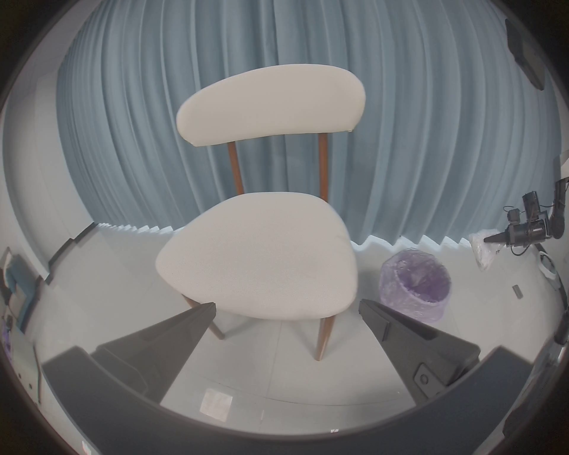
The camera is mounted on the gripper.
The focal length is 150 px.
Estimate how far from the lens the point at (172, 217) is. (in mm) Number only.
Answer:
970
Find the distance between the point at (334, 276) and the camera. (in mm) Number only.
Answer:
215
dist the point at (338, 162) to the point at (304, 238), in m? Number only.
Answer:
0.442
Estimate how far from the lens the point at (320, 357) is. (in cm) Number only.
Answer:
40.6
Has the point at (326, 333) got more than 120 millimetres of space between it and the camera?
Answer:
yes
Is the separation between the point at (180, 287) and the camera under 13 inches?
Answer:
yes
